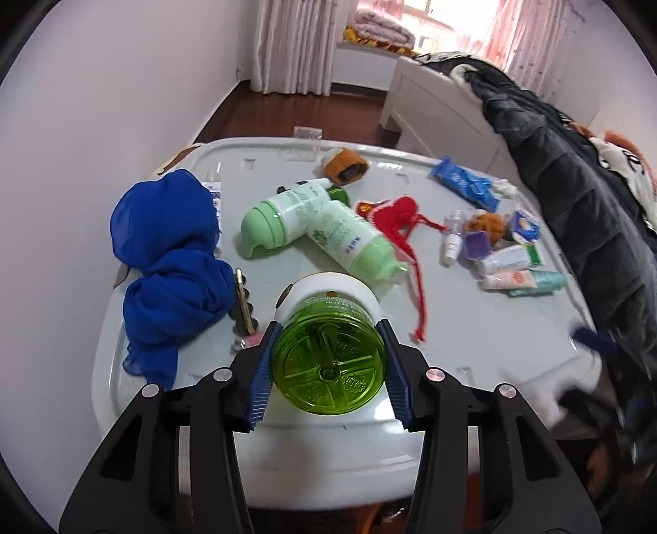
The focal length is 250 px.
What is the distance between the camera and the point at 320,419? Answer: 15.8 cm
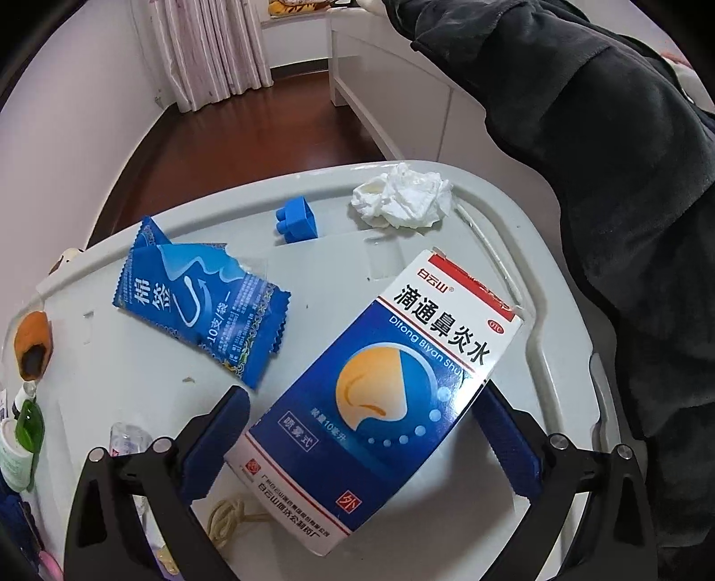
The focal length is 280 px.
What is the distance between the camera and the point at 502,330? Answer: 9.2 cm
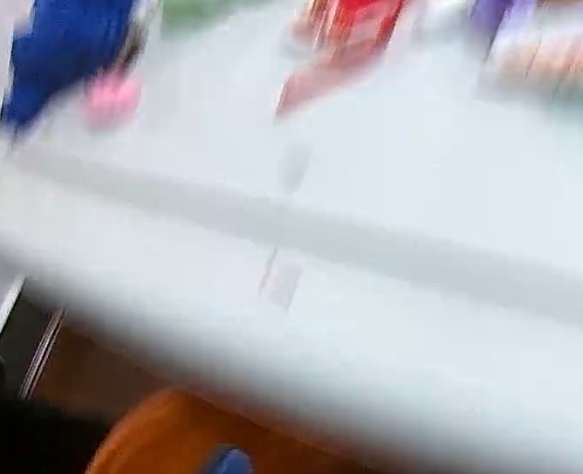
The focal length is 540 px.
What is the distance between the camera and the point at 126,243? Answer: 27.0 cm
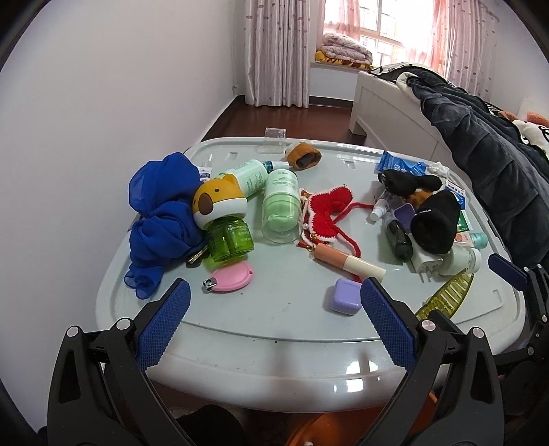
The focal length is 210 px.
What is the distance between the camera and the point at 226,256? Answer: 20.3 cm
